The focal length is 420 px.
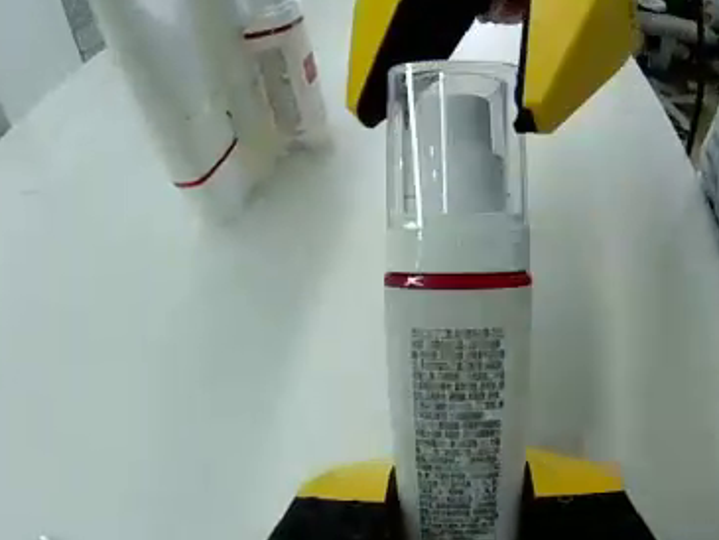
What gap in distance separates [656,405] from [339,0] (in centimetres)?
53.8

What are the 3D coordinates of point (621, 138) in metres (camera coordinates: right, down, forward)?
(0.145, -0.076, 0.193)

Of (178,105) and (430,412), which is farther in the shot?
(178,105)

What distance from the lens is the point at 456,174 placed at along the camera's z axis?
72mm

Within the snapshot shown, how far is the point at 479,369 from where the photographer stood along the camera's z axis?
74 millimetres

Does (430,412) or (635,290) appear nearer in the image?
(430,412)

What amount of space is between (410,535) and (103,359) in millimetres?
166

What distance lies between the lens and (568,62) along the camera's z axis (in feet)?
0.225

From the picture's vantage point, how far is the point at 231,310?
0.174 metres

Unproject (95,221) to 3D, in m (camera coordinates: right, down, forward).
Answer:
(-0.190, -0.032, 0.251)

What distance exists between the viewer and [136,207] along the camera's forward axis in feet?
0.802

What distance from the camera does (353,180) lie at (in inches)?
8.25

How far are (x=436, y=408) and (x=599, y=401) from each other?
7.7 centimetres

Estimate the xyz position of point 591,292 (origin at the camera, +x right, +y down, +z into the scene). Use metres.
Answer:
(0.088, 0.009, 0.142)

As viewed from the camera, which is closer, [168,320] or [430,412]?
[430,412]

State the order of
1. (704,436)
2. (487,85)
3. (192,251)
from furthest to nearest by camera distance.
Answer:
1. (192,251)
2. (704,436)
3. (487,85)

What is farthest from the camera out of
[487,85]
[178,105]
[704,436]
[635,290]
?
[178,105]

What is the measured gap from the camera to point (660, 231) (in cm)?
15.0

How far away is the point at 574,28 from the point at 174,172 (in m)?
0.177

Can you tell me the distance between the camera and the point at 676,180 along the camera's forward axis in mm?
167

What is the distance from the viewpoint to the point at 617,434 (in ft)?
0.353

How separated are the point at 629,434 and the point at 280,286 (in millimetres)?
146

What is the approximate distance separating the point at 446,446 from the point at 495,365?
20 mm
